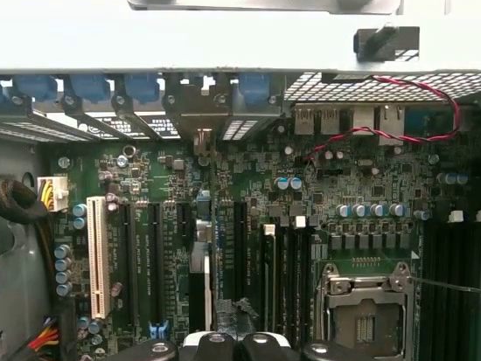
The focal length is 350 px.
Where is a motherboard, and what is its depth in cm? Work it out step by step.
Location: (264, 233)
Edges: (55, 237), (423, 239)
Apparent size = √((423 - 55)² + (239 - 237)²) = 368 px
Physical size ≈ 27.3 cm
Distance = focal length × physical size / apparent size = 350 × 27.3 / 368 = 26.0 cm
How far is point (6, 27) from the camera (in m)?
0.09
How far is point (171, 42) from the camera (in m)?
0.10
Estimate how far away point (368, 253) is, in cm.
25.8
